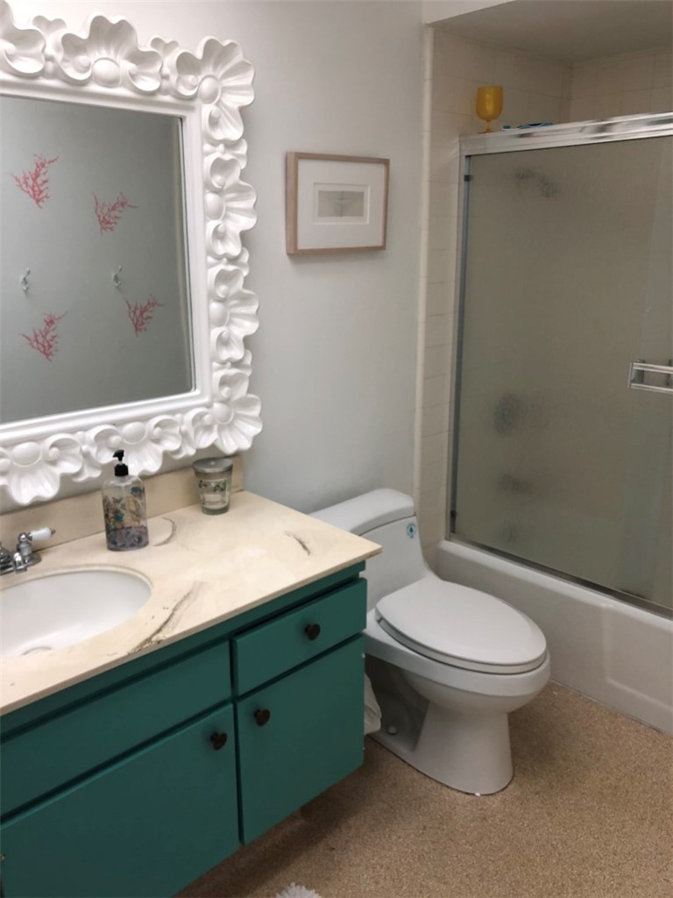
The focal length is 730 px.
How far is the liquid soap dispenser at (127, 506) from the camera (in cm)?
166.0
